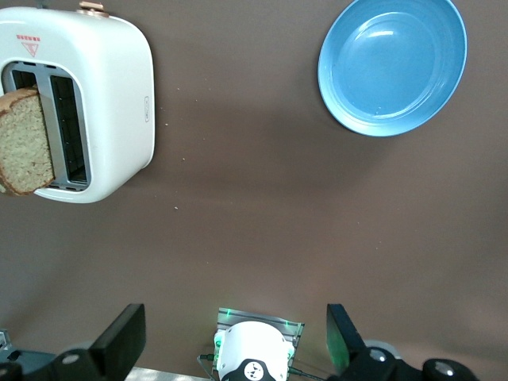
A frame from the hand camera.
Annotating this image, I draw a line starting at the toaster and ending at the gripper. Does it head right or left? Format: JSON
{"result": "right"}

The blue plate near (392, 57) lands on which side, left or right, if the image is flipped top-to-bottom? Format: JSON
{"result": "right"}

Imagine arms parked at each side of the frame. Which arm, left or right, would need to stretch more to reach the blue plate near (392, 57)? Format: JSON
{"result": "left"}

